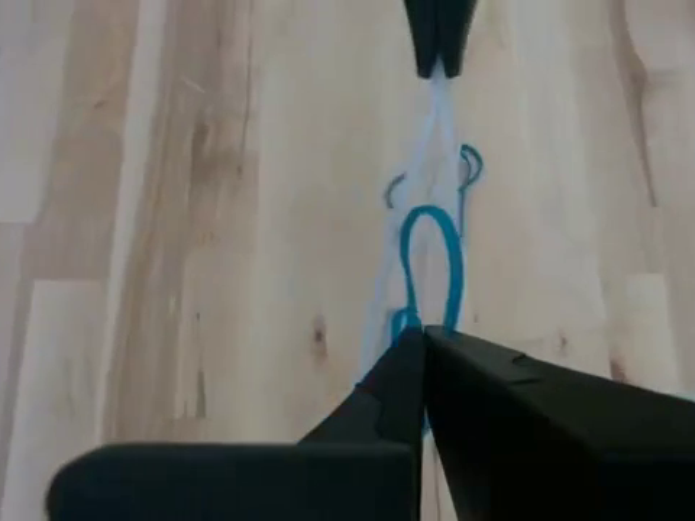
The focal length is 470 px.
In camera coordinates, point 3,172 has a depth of 30.9 centimetres.
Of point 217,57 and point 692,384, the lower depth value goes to point 692,384.
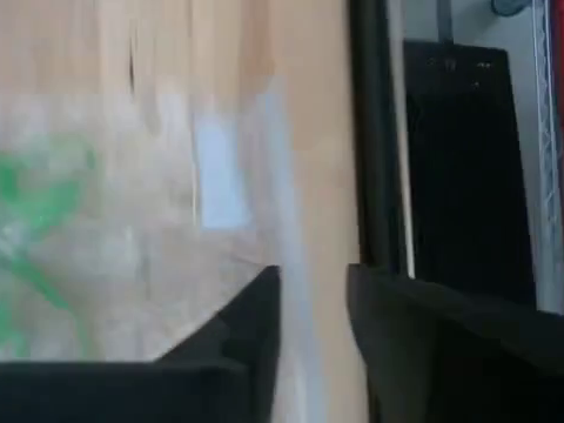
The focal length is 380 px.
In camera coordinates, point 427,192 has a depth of 45.8 centimetres.
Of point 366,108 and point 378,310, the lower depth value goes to point 378,310.
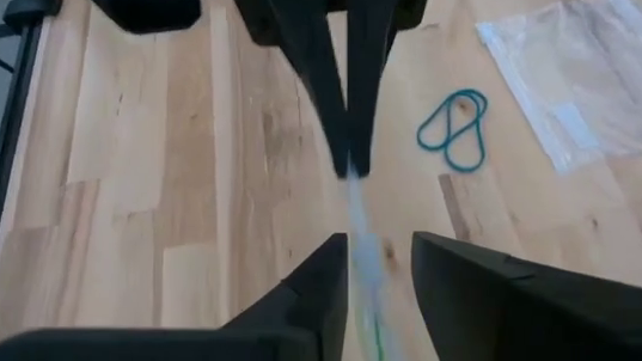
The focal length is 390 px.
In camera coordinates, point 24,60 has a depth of 41.2 centimetres.
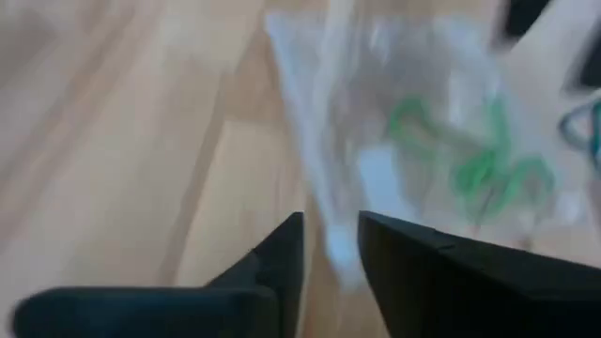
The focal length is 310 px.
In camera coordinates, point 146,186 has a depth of 14.1 centimetres.
